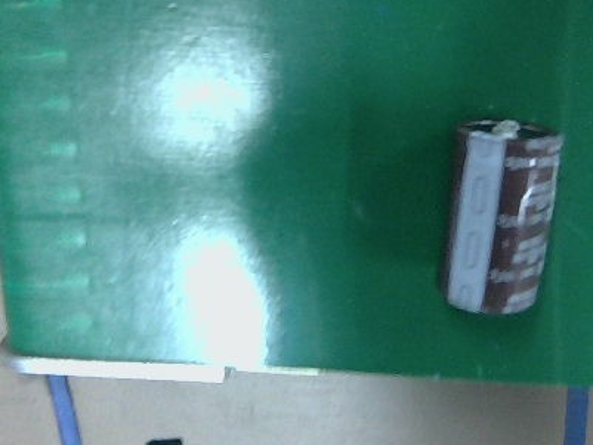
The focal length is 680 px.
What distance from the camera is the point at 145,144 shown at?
0.210 meters

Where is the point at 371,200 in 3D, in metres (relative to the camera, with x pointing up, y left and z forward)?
(0.007, -0.023, 0.209)

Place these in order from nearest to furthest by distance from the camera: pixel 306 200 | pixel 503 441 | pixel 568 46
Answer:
1. pixel 568 46
2. pixel 306 200
3. pixel 503 441

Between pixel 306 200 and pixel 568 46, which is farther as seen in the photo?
pixel 306 200

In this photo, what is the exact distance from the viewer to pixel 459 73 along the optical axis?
194 millimetres

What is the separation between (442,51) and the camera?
192 mm

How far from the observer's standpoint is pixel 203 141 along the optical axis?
0.681ft

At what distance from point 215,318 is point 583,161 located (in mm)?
126

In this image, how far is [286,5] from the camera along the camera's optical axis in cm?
19.2

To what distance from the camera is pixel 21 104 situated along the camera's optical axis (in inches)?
8.18

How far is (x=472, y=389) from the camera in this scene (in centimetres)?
31.0

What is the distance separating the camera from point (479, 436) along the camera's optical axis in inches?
12.53

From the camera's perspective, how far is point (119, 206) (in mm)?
217

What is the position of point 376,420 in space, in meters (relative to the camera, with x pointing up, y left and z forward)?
(-0.092, -0.037, 0.320)

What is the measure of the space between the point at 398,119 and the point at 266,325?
0.081 m

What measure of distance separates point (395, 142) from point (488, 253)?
0.044 metres

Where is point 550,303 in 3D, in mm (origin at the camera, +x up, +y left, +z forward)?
(-26, -82, 216)

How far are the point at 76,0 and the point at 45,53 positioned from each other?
1.8 centimetres

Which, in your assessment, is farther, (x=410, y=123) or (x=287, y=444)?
(x=287, y=444)

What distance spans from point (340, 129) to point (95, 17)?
0.077 m

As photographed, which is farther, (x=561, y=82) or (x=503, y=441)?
(x=503, y=441)

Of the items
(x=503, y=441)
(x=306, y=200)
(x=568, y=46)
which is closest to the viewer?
(x=568, y=46)
